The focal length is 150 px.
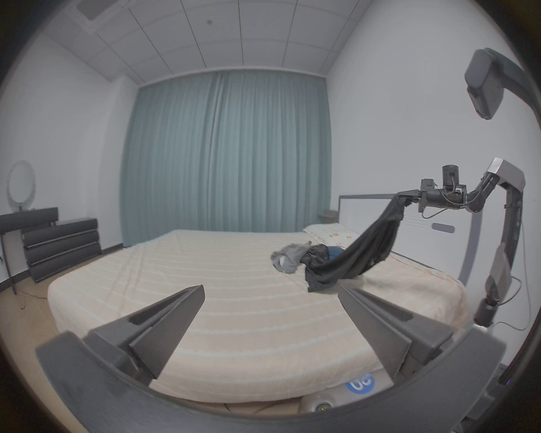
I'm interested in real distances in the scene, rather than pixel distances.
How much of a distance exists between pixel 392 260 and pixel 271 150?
1790 millimetres

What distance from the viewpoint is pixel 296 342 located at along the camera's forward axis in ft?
1.014

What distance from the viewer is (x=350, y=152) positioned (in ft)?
4.823

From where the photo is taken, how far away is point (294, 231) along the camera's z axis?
6.588ft

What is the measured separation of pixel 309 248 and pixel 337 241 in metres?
0.364

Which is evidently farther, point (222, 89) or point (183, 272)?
point (222, 89)

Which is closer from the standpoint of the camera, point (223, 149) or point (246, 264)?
point (246, 264)

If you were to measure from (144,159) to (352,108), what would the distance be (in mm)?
2905

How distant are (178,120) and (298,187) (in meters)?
2.033

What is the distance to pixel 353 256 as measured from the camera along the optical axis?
0.485 m

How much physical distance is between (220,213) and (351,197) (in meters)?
1.618

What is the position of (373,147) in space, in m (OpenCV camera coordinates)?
(0.947, -0.635, 1.087)

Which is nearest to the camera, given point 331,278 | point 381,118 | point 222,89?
point 331,278

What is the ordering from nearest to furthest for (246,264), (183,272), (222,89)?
(183,272) → (246,264) → (222,89)

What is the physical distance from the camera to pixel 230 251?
100.1cm

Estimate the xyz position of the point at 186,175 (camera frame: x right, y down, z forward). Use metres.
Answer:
(-1.141, -0.564, 1.797)

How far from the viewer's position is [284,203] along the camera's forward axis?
1.956m

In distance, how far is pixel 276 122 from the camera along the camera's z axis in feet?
5.979

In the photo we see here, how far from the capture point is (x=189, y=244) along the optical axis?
1.075 meters

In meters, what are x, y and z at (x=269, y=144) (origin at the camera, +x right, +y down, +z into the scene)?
(-0.010, -0.965, 1.850)

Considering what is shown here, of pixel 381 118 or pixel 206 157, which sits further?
pixel 206 157

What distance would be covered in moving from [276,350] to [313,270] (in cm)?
35.7

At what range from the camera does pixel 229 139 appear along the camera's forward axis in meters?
1.796
